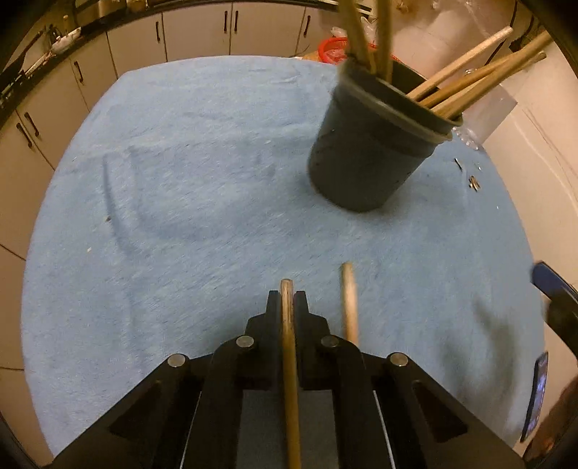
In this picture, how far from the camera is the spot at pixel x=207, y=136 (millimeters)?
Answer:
Somewhere near 175 mm.
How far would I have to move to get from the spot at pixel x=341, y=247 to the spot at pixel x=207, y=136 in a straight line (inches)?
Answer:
About 5.8 in apart.
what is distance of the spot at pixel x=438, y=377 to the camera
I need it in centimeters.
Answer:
Close to 12.4 cm.
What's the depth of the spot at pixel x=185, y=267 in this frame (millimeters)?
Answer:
Roughly 129 mm.
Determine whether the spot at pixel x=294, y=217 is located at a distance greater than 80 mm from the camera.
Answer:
Yes
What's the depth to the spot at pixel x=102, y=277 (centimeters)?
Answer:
Close to 11.3 cm.
